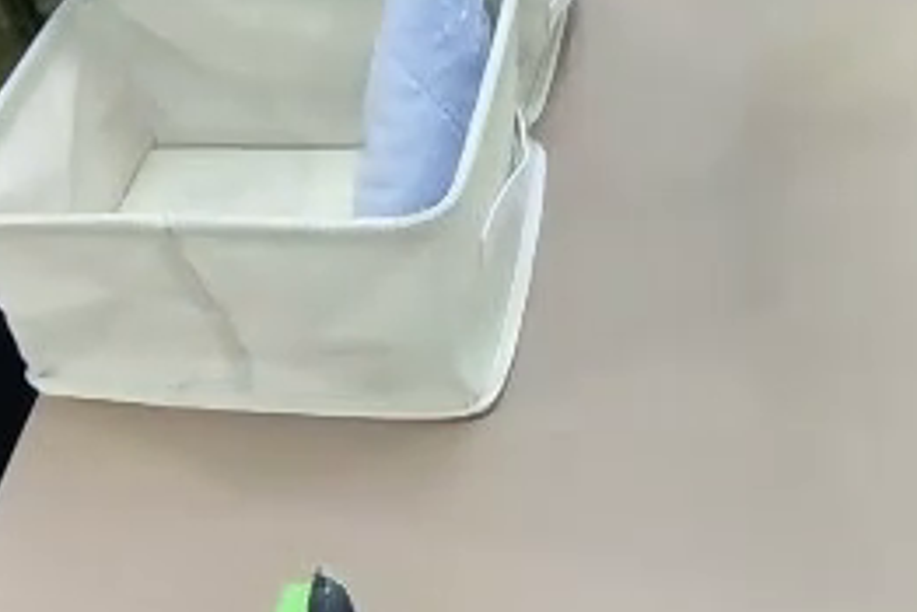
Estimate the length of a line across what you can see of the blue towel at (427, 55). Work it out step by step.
Real size ≈ 5.9 cm
Opposite edges: (375, 45), (484, 67)
Size in pixels = √((484 - 375)² + (67 - 45)²) = 111 px
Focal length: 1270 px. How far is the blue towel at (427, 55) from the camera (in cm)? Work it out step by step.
Depth = focal length · real size / size in pixels = 1270 · 5.9 / 111 = 67.5 cm
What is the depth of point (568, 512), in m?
0.603
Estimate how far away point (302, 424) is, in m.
0.651
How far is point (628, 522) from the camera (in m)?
0.597
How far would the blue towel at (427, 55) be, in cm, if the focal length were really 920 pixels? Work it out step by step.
Depth = focal length · real size / size in pixels = 920 · 5.9 / 111 = 48.9 cm
